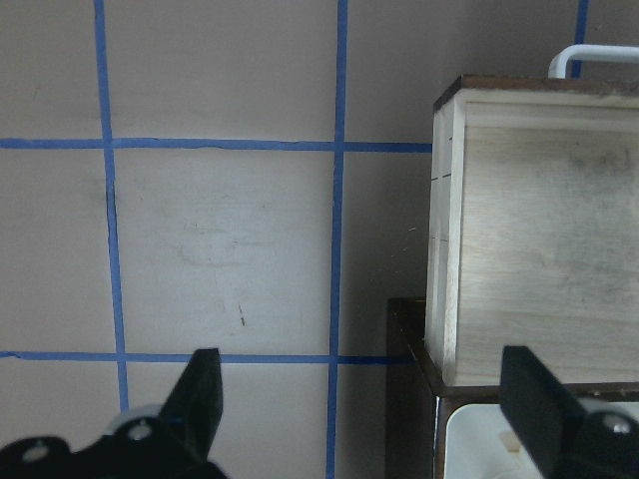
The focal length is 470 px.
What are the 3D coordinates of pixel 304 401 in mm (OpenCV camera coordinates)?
(-27, 188, 537)

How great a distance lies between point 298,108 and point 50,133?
0.257 meters

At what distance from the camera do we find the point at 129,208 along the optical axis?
0.495 metres

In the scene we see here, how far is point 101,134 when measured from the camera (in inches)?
18.94

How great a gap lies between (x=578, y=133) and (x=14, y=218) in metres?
0.555

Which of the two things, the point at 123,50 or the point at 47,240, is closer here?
the point at 123,50

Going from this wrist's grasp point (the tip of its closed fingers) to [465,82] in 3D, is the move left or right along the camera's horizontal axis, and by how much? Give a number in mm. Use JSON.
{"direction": "right", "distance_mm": 82}

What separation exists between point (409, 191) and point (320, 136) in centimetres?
11.0

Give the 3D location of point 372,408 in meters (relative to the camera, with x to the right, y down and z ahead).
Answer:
(0.052, 0.197, 0.540)

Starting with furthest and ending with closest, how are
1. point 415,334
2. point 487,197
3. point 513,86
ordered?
point 415,334 → point 487,197 → point 513,86

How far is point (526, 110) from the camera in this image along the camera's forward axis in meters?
0.352

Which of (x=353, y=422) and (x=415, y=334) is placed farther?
(x=353, y=422)

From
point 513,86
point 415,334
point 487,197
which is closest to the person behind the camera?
point 513,86

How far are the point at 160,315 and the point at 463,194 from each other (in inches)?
13.69

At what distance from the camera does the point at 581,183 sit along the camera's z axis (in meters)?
0.385

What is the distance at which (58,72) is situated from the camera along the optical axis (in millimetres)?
470

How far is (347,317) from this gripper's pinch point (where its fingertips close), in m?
0.364

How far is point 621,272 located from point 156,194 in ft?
1.459

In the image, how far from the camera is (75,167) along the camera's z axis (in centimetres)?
48.7

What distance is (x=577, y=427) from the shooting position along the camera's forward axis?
104 millimetres

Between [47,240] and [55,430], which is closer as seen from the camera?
[47,240]

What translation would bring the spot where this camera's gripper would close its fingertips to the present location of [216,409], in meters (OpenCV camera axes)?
(-0.045, 0.012, -0.021)

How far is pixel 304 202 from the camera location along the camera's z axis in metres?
0.496

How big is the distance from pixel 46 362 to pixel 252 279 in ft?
0.833

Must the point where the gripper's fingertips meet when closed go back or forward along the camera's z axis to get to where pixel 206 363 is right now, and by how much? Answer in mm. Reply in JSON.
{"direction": "back", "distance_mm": 28}

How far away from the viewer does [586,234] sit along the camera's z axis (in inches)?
15.19

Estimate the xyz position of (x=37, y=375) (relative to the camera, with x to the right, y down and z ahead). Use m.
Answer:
(-0.330, 0.157, 0.528)
